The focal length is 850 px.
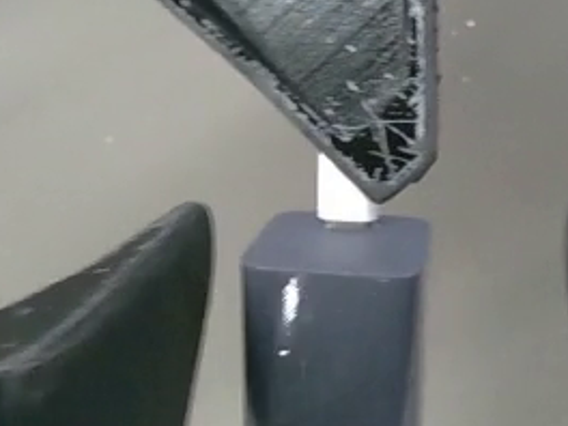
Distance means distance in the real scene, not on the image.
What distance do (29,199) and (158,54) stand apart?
7.0 cm

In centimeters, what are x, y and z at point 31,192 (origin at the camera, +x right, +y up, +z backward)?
(-9.1, 0.8, -32.4)

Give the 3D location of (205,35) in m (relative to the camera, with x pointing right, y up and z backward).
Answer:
(-0.011, 0.026, -0.126)

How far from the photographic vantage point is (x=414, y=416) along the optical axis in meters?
0.131

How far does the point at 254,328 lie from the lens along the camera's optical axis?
0.130 m

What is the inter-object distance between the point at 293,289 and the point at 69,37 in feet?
0.781

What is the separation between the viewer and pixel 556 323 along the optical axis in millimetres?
258

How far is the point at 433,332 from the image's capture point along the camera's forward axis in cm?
26.9

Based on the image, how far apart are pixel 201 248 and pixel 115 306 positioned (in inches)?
1.59

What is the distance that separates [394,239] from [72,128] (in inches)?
8.48

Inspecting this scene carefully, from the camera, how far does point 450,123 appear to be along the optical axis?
0.925 feet

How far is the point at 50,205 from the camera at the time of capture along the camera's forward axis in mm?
321

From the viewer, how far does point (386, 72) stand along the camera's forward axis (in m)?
0.126

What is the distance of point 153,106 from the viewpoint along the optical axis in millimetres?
318

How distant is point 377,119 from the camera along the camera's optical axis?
129mm

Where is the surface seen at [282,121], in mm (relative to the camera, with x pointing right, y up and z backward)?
(0, 33, -301)

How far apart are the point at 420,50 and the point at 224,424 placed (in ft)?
0.617

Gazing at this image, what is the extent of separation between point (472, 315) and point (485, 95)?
0.074m
